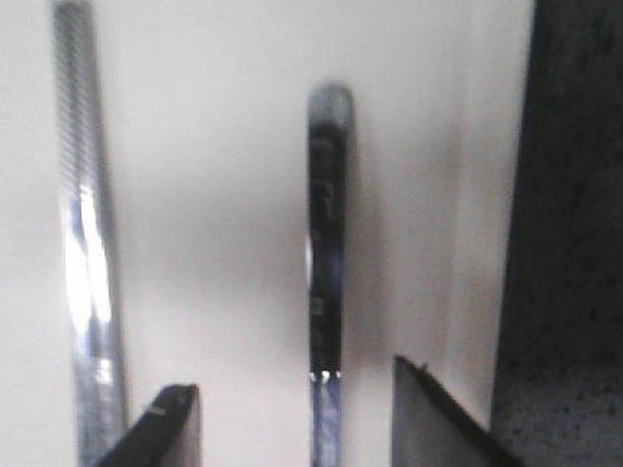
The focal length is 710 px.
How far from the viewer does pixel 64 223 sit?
0.522ft

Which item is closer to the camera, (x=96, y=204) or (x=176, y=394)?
(x=176, y=394)

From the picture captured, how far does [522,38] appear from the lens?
13.7 cm

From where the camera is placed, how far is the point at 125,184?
0.513 ft

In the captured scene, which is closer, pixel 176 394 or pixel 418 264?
pixel 176 394

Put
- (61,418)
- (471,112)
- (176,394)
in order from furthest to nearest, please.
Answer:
(61,418), (471,112), (176,394)

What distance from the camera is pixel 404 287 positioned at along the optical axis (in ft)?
0.516

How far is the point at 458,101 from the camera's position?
0.146 meters

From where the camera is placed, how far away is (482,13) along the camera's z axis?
140 millimetres

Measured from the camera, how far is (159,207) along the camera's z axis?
0.515 feet

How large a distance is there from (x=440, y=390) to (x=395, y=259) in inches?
2.03

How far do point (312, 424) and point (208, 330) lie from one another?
0.033 m

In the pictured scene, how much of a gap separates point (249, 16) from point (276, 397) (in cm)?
8.5

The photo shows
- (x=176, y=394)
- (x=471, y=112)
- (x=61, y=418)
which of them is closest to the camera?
(x=176, y=394)

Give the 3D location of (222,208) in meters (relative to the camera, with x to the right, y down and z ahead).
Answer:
(-0.019, -0.005, 0.156)

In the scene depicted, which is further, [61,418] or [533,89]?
[61,418]

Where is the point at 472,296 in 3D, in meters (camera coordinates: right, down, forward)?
(0.034, 0.013, 0.151)

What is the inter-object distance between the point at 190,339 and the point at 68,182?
0.147 ft

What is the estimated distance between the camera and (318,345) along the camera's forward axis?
16.1 centimetres

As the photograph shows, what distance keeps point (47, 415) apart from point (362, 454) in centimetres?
7.6

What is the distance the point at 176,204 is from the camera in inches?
6.17

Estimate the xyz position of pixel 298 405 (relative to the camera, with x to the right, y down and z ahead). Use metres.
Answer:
(-0.003, 0.040, 0.166)

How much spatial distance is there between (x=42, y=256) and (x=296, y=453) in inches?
2.94
